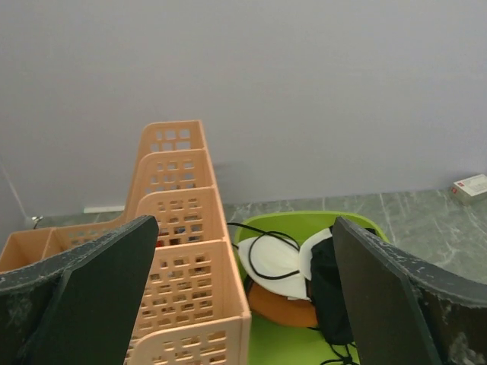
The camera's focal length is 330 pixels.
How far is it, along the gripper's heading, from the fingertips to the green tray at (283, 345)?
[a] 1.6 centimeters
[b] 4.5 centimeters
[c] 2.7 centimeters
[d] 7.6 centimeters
b
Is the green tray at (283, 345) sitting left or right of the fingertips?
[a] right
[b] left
a
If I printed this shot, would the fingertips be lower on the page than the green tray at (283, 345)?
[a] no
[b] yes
a
